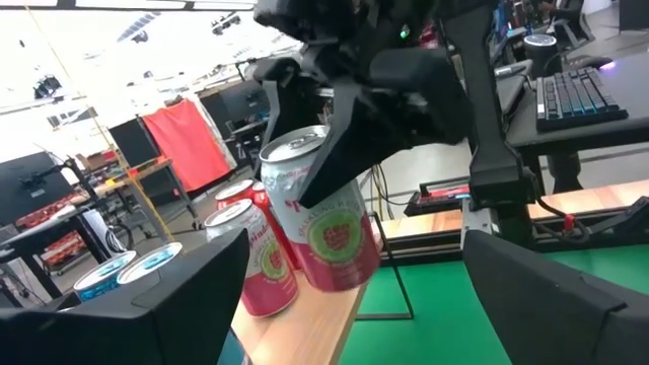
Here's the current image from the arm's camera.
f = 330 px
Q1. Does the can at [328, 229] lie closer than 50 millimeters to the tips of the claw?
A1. nope

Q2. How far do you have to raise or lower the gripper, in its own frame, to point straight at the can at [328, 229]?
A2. down 56 millimeters

